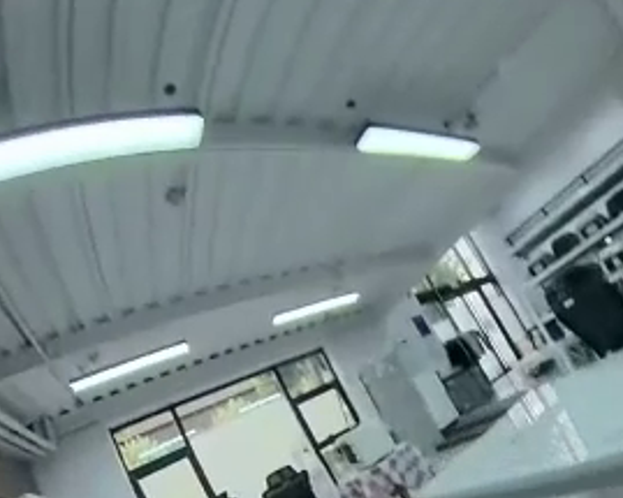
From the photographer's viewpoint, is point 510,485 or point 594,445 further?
point 510,485

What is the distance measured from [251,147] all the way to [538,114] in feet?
9.950

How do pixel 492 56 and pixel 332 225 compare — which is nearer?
pixel 492 56

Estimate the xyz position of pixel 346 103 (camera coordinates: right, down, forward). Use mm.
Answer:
(202, -1049, 2572)

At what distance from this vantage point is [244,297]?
13.084ft

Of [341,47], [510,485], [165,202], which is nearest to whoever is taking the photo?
[510,485]

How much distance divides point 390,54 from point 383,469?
2.755 meters

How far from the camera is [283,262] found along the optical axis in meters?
4.033

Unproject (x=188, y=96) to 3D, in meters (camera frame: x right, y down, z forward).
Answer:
(-0.720, -0.869, 2.104)

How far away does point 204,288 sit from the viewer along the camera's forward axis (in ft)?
12.426

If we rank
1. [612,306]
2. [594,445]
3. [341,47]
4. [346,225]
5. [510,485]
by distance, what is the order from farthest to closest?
[346,225] > [341,47] > [612,306] > [510,485] > [594,445]

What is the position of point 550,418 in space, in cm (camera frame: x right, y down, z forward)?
(48.0, 33.9, 53.9)

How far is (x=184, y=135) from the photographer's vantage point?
72.40 inches

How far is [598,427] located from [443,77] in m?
2.836

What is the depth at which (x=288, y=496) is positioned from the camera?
3122 millimetres

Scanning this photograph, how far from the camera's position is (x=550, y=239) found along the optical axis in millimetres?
3231

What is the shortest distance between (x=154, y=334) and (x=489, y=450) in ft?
12.159

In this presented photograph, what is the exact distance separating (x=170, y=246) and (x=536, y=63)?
11.373ft

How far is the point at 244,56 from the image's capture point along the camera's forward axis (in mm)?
2037

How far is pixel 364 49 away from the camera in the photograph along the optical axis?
2236 millimetres

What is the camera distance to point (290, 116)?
2.507 meters

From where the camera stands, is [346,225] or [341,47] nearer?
[341,47]

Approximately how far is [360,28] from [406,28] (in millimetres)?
320
